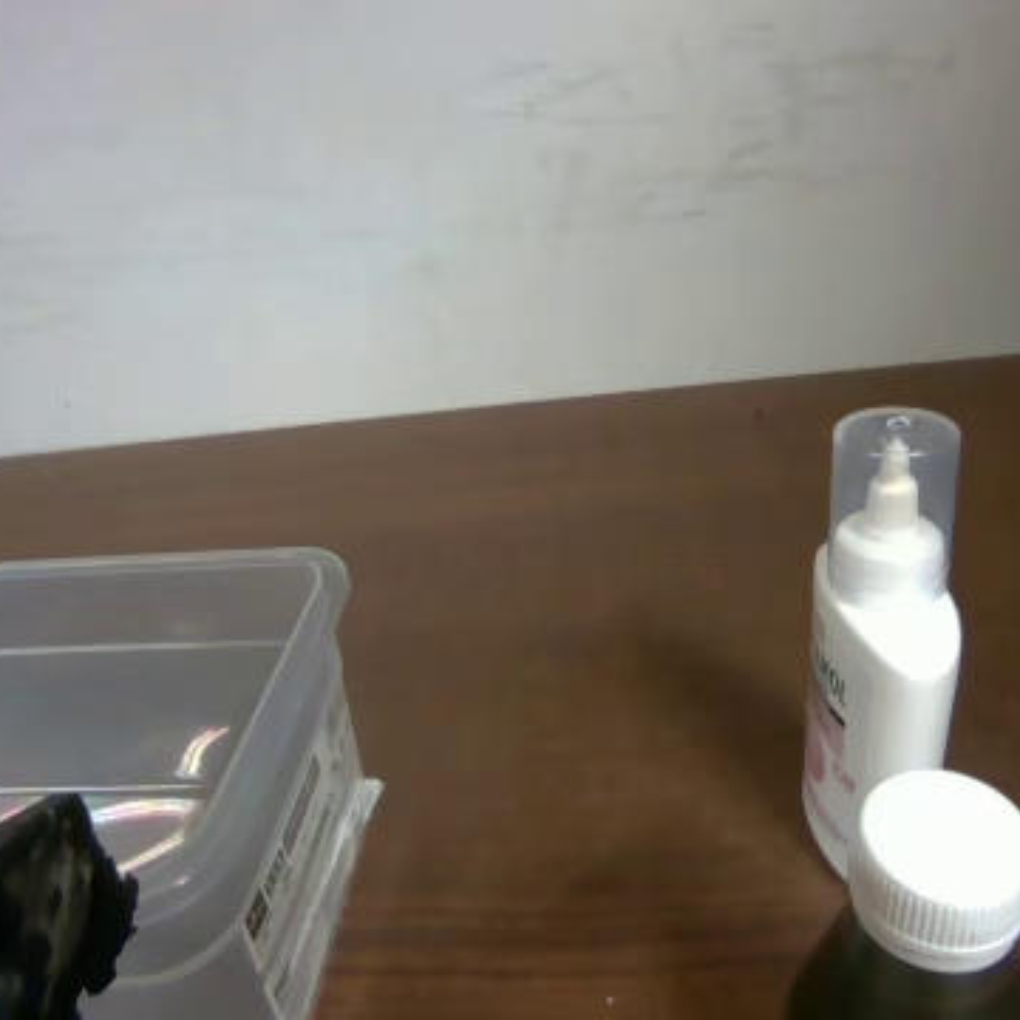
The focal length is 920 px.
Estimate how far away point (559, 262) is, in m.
0.586
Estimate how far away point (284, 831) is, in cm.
22.6
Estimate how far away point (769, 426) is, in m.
0.544
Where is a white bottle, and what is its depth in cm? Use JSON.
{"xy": [882, 610], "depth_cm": 22.8}
